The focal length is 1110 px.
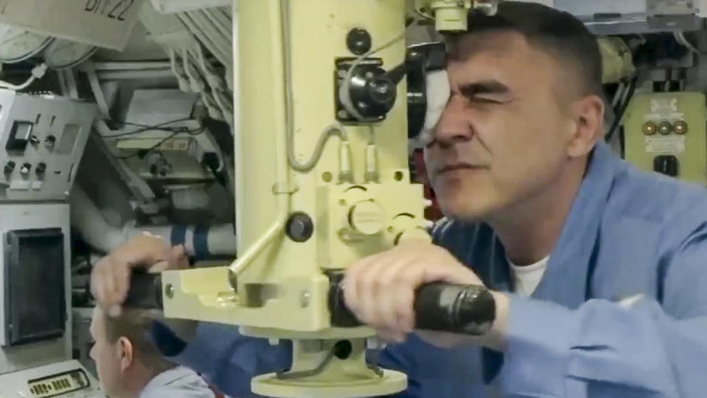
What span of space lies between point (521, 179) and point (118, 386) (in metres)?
1.66

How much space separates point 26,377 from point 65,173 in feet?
2.66

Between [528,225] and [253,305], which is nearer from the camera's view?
[253,305]

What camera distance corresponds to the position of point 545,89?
1.82 m

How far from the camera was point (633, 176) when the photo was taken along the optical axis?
1840 millimetres

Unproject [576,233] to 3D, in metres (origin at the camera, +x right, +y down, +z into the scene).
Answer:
(0.36, 0.06, 1.80)

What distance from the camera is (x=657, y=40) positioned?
3697 mm

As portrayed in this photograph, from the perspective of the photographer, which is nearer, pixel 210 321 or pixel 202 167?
pixel 210 321

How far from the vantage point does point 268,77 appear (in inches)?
55.9

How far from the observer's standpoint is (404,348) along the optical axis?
2.02 m

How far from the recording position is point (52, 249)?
14.2ft

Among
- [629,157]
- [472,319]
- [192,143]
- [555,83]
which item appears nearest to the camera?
[472,319]

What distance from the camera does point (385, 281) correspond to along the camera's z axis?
1.25 m

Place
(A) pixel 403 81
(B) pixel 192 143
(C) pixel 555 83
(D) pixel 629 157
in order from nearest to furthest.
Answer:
(A) pixel 403 81, (C) pixel 555 83, (D) pixel 629 157, (B) pixel 192 143

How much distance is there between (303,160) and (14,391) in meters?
3.04

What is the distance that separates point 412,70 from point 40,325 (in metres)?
3.10

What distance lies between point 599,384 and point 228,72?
9.52ft

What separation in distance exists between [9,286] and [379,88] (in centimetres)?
308

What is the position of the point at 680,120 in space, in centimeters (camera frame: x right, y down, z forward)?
(106, -25, 357)

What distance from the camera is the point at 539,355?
1.33 meters

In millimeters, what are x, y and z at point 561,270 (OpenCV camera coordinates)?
(338, 116, 1795)

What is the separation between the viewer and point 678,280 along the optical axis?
1568 millimetres
